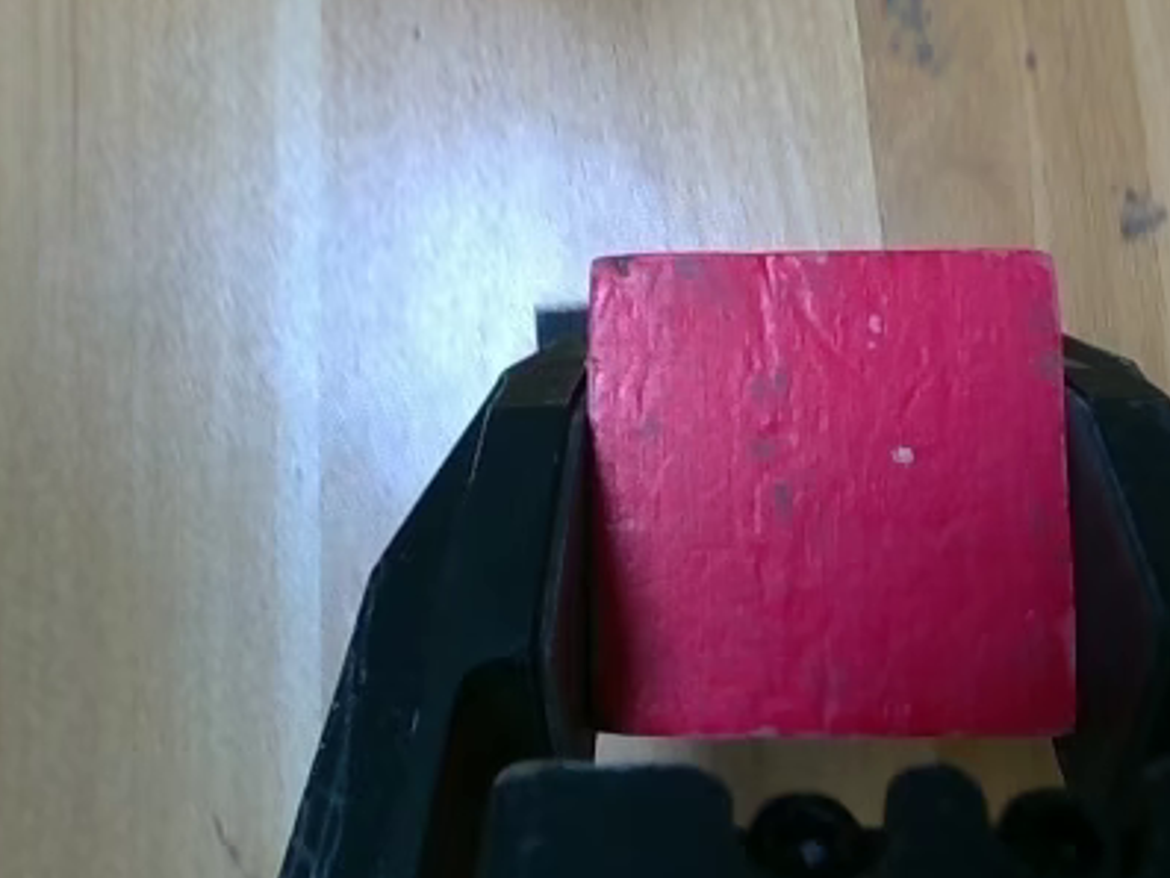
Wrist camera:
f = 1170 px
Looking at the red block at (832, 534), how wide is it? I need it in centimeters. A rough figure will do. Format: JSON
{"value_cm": 4}
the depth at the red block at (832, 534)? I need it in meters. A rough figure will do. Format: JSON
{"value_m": 0.10}
